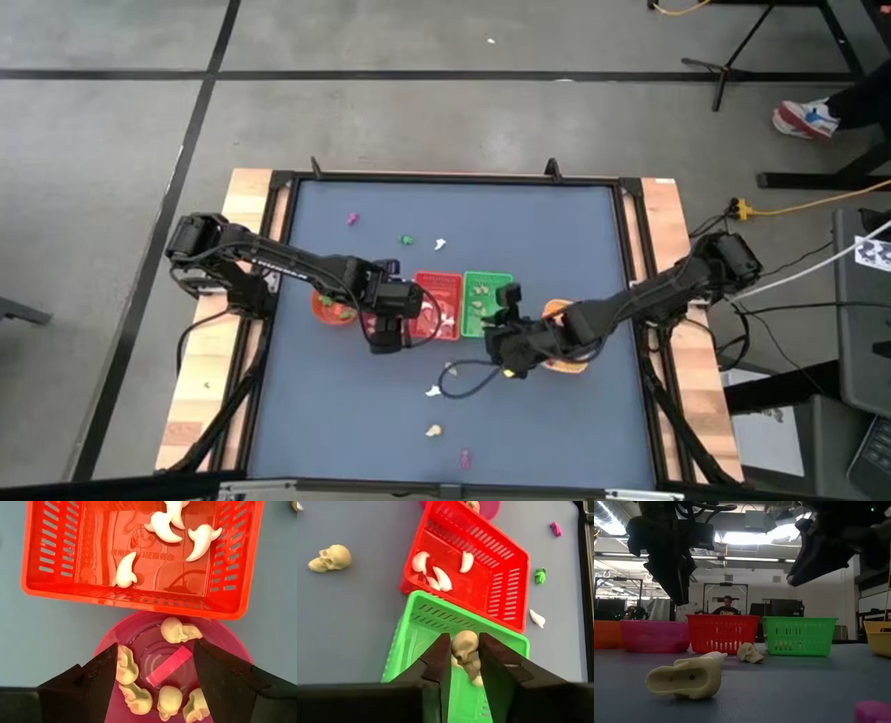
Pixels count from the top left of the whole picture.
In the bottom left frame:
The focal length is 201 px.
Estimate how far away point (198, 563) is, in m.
0.18
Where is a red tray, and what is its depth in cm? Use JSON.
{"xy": [56, 556], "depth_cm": 17.0}
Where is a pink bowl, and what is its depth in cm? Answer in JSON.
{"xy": [223, 634], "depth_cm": 16.0}
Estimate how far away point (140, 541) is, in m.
0.19
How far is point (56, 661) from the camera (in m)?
0.21
